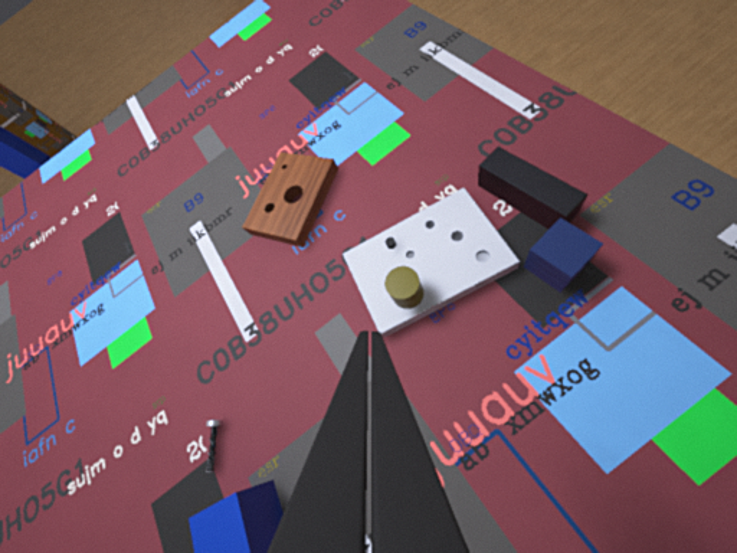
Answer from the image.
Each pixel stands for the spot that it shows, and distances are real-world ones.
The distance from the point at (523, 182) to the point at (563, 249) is 5.9 cm.
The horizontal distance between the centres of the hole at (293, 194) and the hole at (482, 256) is 18.1 cm.
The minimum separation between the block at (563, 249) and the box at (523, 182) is 0.5 cm.
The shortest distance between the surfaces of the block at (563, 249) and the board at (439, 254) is 0.4 cm.
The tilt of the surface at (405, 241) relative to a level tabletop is 0°.
